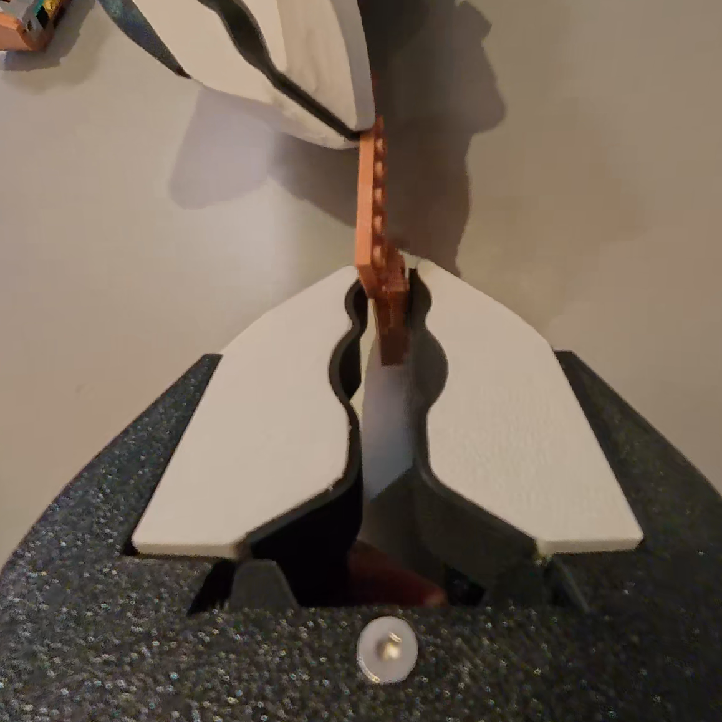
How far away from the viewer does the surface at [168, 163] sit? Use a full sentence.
The surface at [168, 163] is at a depth of 212 millimeters.

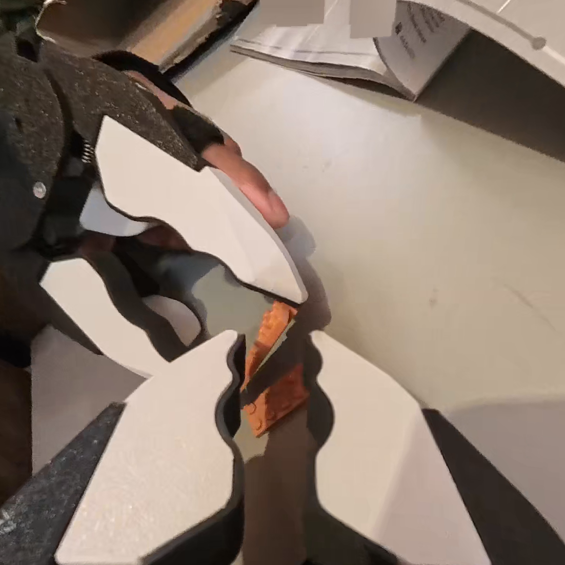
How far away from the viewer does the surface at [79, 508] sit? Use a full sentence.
The surface at [79, 508] is at a depth of 64 millimeters.

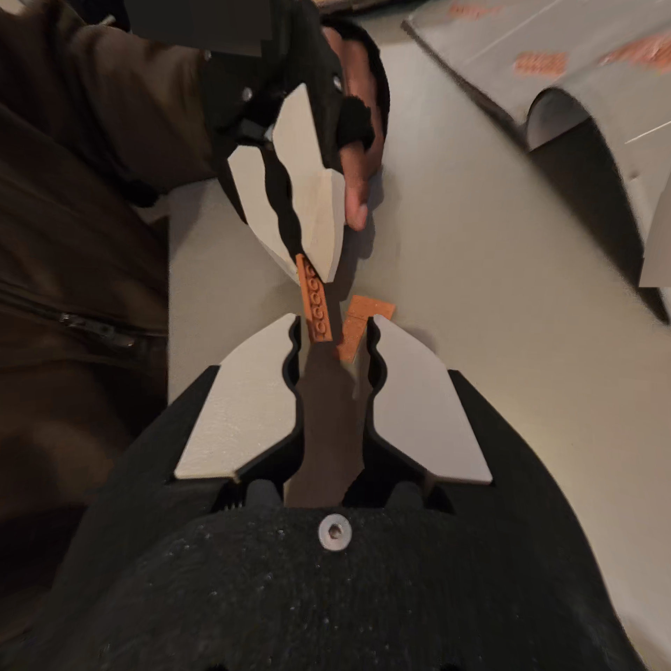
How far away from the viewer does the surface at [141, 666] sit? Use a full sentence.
The surface at [141, 666] is at a depth of 37 millimeters.

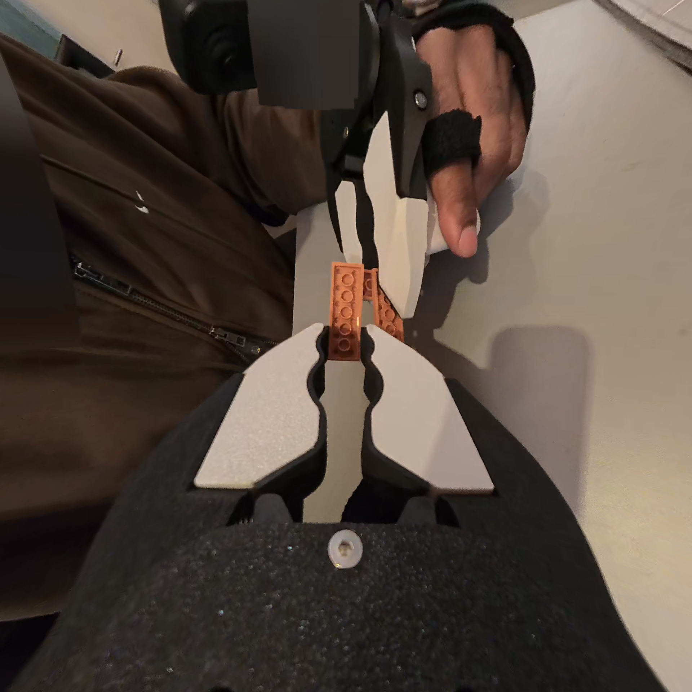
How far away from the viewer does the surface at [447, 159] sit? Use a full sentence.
The surface at [447, 159] is at a depth of 131 millimeters.

